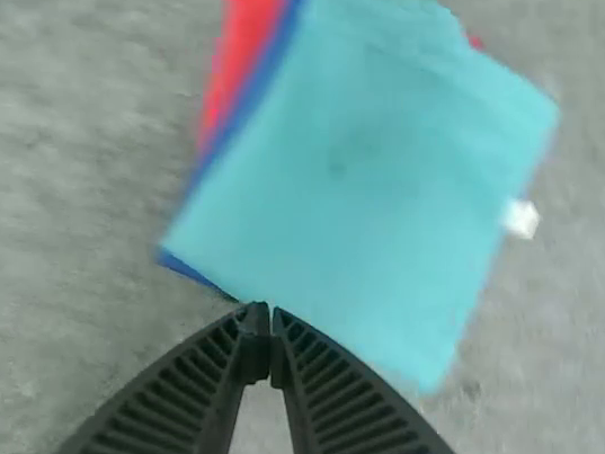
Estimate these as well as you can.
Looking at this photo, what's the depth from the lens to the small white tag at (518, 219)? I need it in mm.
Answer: about 250 mm
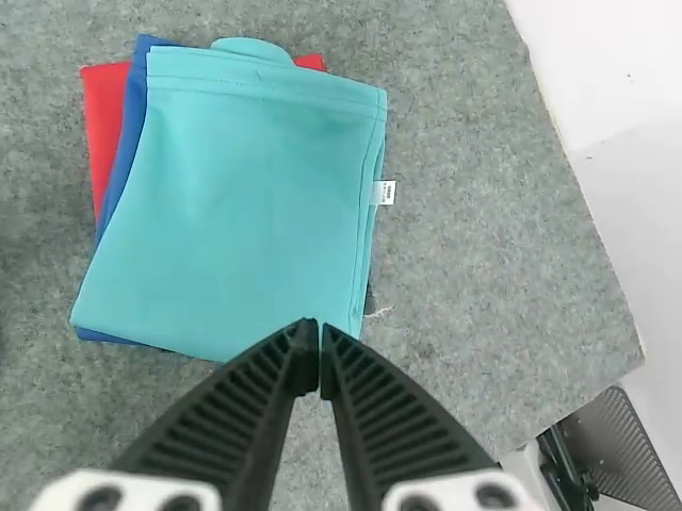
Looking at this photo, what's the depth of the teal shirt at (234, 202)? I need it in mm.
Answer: about 255 mm
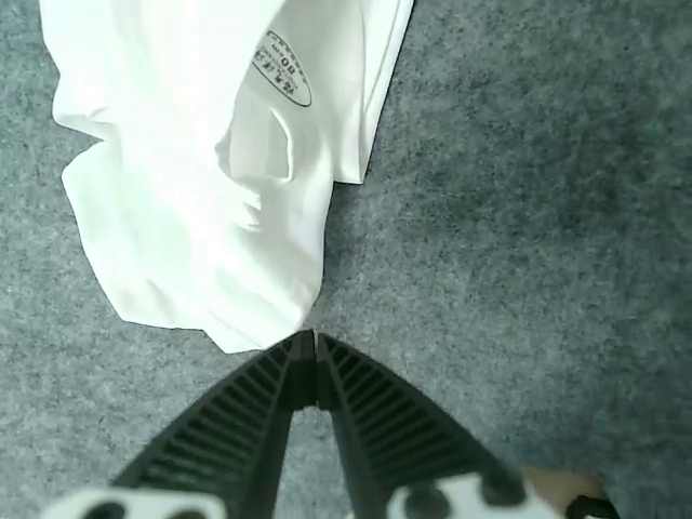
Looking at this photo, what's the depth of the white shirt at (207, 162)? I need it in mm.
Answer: about 139 mm
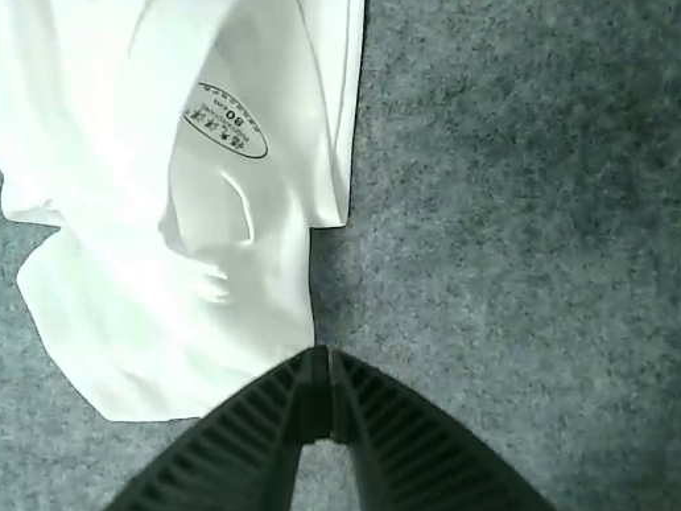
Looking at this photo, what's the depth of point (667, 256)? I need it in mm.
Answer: about 195 mm
